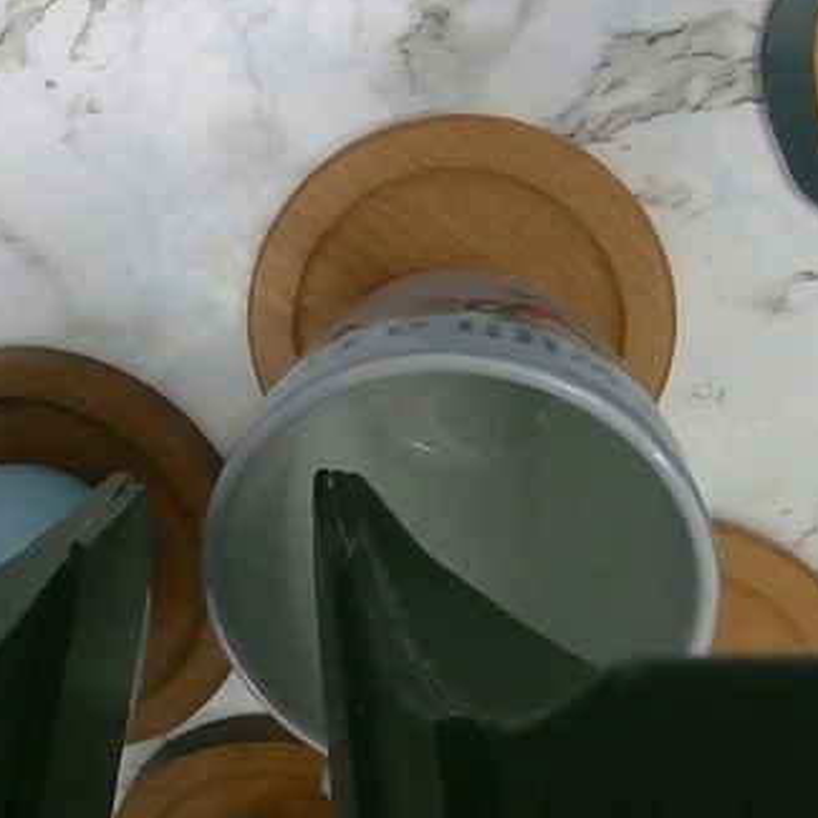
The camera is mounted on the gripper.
Prompt: If someone said the camera shows the grey-white cup on the gripper's left, would you agree or disagree?
Response: Disagree

Prompt: From the camera's view, does the grey-white cup add to the count of things on the gripper's left side?
Response: No

